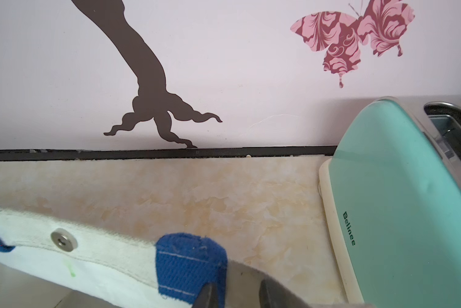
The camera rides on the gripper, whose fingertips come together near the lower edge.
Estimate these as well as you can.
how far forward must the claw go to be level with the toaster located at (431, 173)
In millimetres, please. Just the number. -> 98
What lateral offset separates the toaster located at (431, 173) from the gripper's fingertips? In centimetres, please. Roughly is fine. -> 16 right
